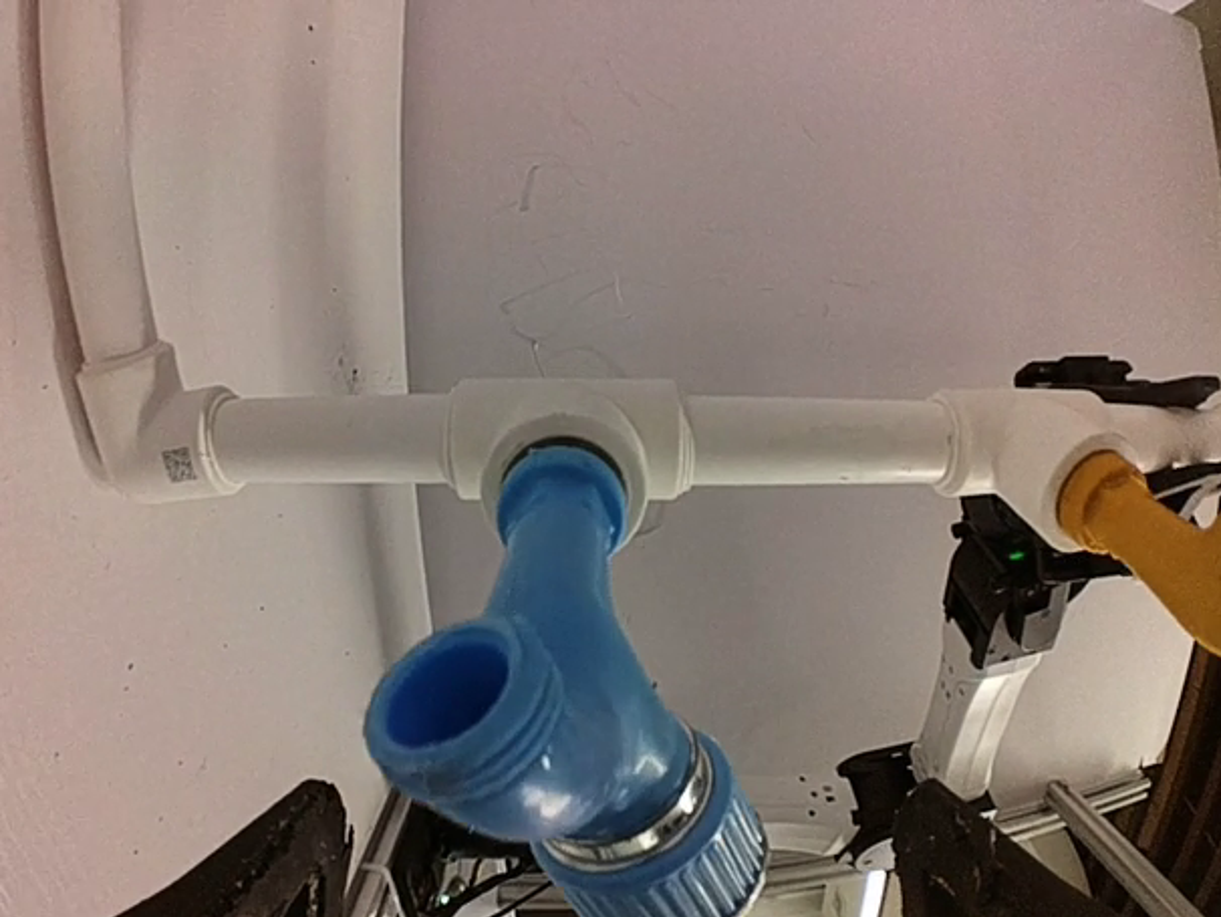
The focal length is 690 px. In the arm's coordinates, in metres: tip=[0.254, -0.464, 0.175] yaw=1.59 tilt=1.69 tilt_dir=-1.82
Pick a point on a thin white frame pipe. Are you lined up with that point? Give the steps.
Thin white frame pipe: pixel (754, 442)
Going straight down, the gripper lands: left of the image
Offset right in the image ≈ -0.102 m (as if seen from straight overhead; perspective puts the point's pixel right of the landing spot)
Offset up in the image ≈ 0.013 m
Image right, in the arm's axes = (cos(yaw), sin(yaw)) = (cos(1.59), sin(1.59)) = (-0.019, 1.000)
Image up, in the arm's axes = (-sin(yaw), cos(yaw)) = (-1.000, -0.019)
Move = offset right × image right + offset up × image up = -0.102 × (-0.019, 1.000) + 0.013 × (-1.000, -0.019) = (-0.011, -0.102) m
Goal = tip + move = (0.254, -0.464) + (-0.011, -0.102) = (0.243, -0.566) m
Distance to move = √((-0.011)² + (-0.102)²) = 0.103 m
Lined up (within 0.02 m)? 0.103 ≥ 0.02, so no
